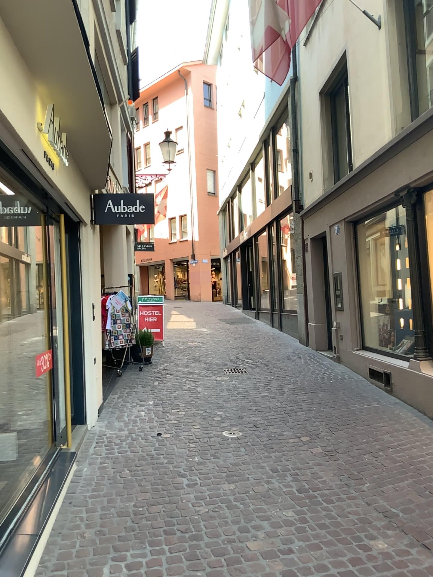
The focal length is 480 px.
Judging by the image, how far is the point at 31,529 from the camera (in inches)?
109

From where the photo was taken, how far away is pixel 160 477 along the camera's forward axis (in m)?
3.94

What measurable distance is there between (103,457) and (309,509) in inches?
75.9

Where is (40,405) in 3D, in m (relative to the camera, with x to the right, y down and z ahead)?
(-1.59, 1.07, 4.32)

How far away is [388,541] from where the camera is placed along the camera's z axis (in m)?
3.06

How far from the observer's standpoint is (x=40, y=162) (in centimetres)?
317

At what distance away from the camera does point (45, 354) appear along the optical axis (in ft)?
13.7

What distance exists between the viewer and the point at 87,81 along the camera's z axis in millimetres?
3049

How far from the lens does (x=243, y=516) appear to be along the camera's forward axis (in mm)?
3328

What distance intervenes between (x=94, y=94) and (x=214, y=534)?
3.03 m

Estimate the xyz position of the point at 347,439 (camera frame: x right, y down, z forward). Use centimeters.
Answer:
(129, 152, 478)

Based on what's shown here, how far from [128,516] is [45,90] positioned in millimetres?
2889

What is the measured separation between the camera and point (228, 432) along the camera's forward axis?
16.4ft

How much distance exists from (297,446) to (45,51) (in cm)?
386

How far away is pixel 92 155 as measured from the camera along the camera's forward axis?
4.44 metres

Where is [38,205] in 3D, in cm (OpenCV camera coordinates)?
(-151, -69, 405)
